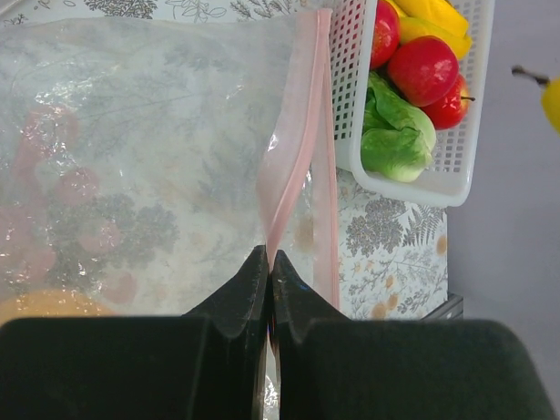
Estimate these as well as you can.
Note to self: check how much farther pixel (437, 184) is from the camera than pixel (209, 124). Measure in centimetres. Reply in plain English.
It's 15.8 centimeters farther away.

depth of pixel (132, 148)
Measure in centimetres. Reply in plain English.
The camera is 31.5 centimeters from pixel (132, 148).

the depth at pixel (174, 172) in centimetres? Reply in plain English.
Its depth is about 34.2 centimeters.

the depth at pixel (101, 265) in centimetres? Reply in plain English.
Pixel (101, 265) sits about 30.6 centimeters away.

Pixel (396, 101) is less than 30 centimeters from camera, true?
No

